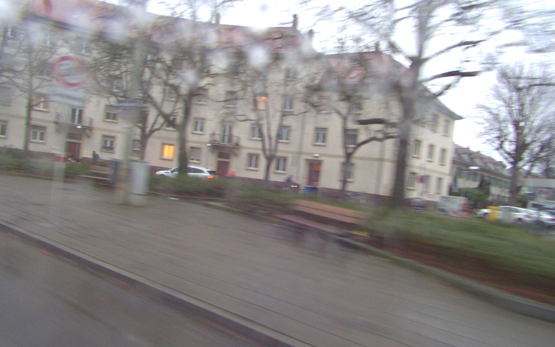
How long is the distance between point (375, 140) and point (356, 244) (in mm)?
18686

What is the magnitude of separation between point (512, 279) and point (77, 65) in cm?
848

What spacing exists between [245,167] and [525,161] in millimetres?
32056

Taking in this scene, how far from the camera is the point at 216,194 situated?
45.1 feet

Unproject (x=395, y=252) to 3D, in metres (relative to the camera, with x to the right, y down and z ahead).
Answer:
(2.33, 1.50, 6.10)

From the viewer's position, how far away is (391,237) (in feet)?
21.5

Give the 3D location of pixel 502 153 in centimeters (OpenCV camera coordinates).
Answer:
(2770, -231, 3858)

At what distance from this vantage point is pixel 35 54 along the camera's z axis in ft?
19.4

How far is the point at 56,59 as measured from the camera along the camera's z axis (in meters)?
6.15

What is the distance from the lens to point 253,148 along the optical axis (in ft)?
107

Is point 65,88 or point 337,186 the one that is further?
point 337,186

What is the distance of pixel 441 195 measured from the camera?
28.0 meters

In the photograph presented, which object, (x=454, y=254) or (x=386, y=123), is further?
(x=386, y=123)

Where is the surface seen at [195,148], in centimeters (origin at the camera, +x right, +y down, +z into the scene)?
(-875, -255, 3366)

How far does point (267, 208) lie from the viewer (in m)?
9.40

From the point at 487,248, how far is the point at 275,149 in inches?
912

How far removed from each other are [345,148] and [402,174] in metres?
13.5

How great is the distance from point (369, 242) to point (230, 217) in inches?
163

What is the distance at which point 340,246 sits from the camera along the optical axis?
268 inches

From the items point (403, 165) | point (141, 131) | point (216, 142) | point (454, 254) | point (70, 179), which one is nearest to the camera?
point (454, 254)

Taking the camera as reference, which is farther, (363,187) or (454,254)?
(363,187)

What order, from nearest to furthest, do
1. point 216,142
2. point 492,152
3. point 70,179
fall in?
point 70,179 → point 216,142 → point 492,152

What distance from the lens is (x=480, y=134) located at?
39.9m
